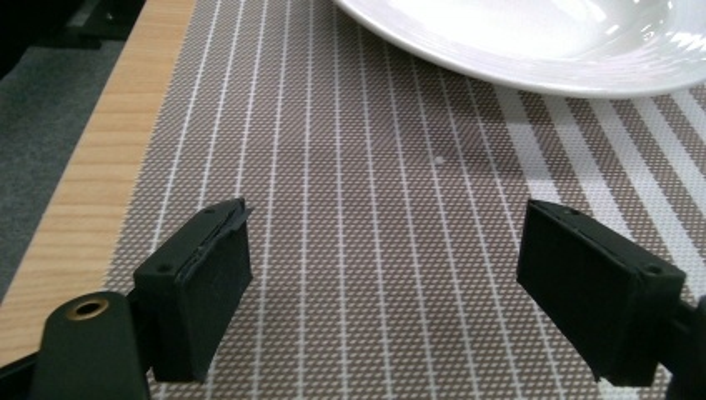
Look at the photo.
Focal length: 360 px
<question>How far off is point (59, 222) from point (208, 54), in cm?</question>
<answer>Roughly 10 centimetres.</answer>
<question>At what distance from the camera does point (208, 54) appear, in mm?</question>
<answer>About 173 millimetres.</answer>
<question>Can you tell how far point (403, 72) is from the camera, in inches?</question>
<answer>Around 7 inches.</answer>
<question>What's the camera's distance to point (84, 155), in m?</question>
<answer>0.14 metres or so.</answer>
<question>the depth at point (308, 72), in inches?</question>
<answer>Depth: 7 inches.</answer>
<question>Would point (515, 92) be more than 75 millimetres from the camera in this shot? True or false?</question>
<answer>true</answer>
